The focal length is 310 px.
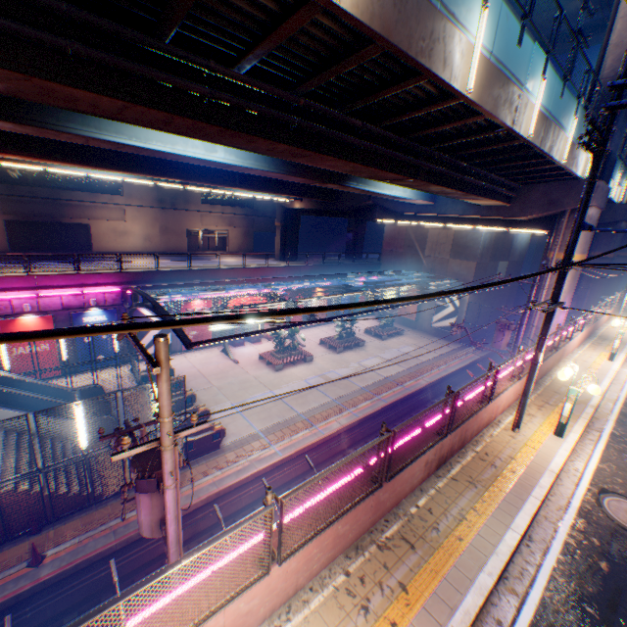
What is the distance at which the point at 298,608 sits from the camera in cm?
486

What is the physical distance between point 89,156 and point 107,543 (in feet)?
67.1

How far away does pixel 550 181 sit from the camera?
65.2 ft

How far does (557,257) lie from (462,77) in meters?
16.4

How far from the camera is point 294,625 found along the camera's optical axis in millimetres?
4668

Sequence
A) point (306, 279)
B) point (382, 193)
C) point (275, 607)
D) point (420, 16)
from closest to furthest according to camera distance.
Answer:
point (275, 607) < point (420, 16) < point (382, 193) < point (306, 279)

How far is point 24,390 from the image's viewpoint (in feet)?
51.1

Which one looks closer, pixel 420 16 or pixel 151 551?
pixel 420 16

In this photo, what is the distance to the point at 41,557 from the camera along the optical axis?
10.7 m

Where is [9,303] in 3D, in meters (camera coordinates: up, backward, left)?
(0.62, -19.00, 18.44)

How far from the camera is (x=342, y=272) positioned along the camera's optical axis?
37.0 m

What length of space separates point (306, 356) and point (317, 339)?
5916 millimetres

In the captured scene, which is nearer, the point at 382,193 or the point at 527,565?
the point at 527,565

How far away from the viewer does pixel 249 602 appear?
169 inches

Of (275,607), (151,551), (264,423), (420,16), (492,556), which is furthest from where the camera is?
(264,423)

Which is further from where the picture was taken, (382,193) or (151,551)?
(382,193)

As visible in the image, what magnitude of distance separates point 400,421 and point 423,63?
2044cm

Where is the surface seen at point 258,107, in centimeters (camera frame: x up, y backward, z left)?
(526, -800, 141)

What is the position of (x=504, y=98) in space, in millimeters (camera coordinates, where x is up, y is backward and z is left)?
(6736, -9820, -5969)

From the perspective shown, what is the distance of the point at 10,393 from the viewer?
49.0 feet

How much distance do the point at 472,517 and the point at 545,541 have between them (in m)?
1.48

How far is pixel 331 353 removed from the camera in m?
29.6

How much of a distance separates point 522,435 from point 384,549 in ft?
20.8
